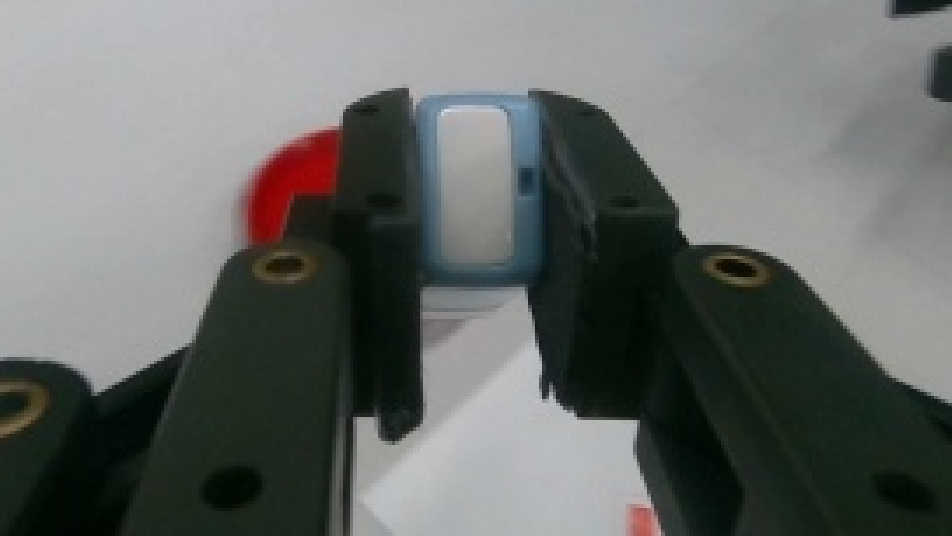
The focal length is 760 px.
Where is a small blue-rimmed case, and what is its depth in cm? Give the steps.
Position in the image: (474, 127)
Endpoints: (479, 96), (479, 285)
Span in the image = 285 − 96 = 189 px
Real span ≈ 2.6 cm
Distance from the camera = focal length × real span / span in the image = 760 × 2.6 / 189 = 10.5 cm
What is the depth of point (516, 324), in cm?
23.7
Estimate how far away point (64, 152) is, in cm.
25.6
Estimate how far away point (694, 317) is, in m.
0.073
